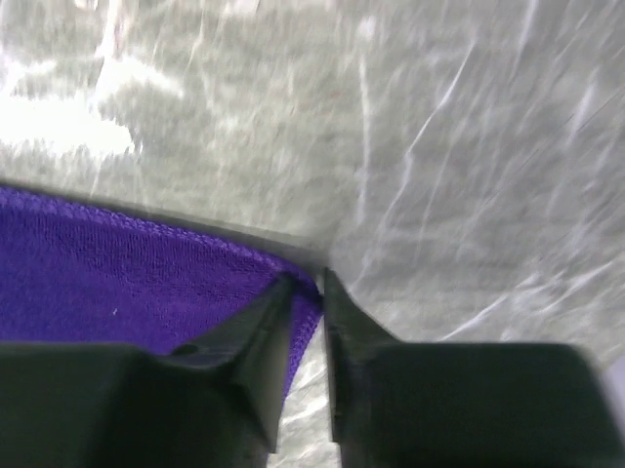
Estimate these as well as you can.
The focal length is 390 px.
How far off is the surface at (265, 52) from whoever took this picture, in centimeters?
10.6 centimeters
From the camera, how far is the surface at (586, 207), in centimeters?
14.8 centimeters
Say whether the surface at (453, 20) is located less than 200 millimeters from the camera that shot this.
yes
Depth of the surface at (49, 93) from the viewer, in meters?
0.106 meters
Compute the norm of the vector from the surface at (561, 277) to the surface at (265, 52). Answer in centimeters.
15.3 centimeters
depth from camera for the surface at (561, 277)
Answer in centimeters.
16.8 centimeters
